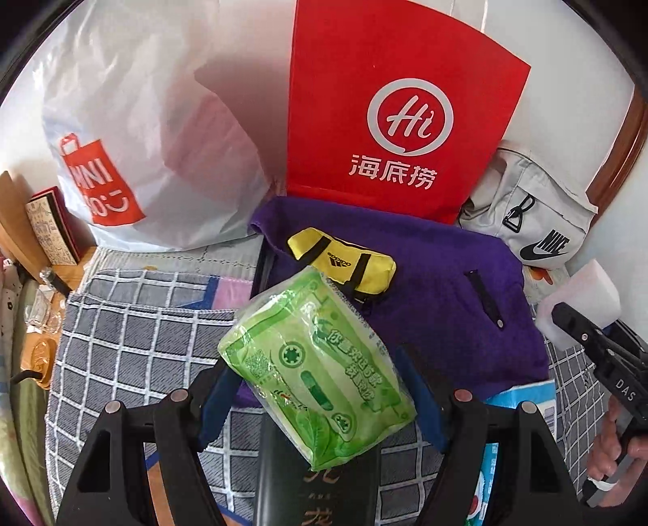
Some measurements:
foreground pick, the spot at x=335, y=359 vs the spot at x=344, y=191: The spot at x=335, y=359.
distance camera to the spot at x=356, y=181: 25.4 centimeters.
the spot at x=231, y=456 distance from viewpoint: 15.7 centimeters.
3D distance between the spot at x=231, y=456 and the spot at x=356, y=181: 29.2 centimeters.
